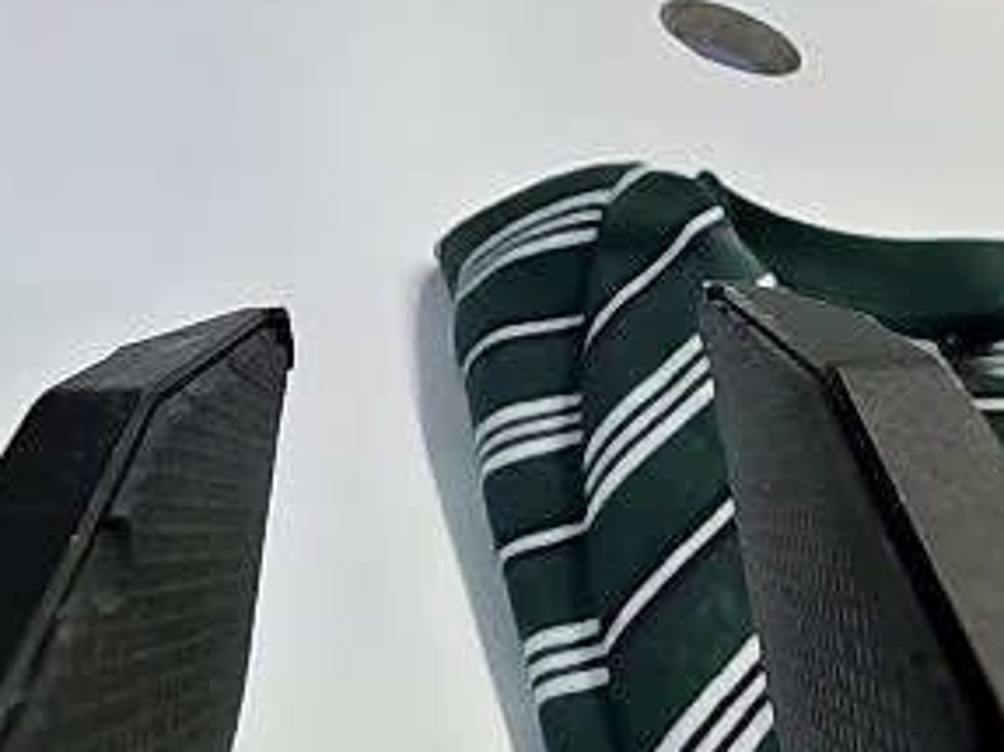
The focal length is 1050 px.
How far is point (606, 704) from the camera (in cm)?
17.6
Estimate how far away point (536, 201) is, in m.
0.245
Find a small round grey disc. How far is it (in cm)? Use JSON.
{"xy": [715, 33], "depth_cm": 41.6}
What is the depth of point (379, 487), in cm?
20.3
